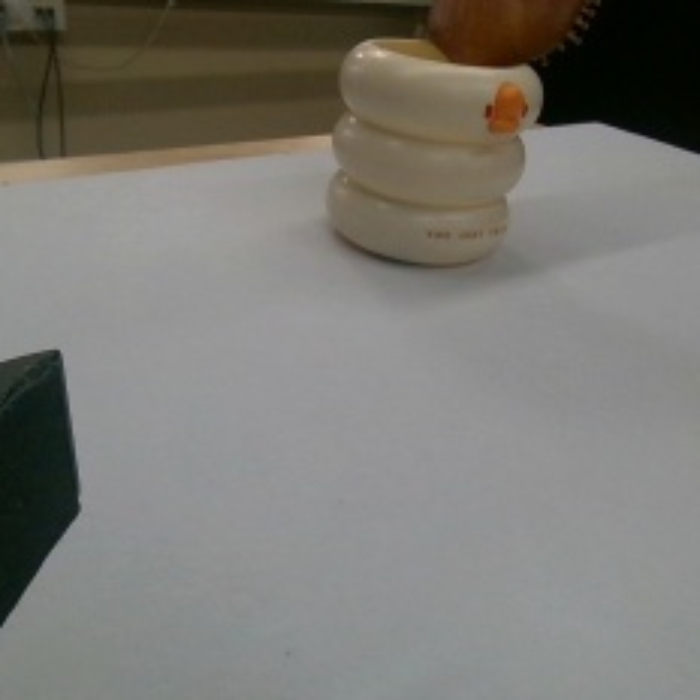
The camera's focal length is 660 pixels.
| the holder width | 10 cm. |
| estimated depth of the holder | 32 cm. |
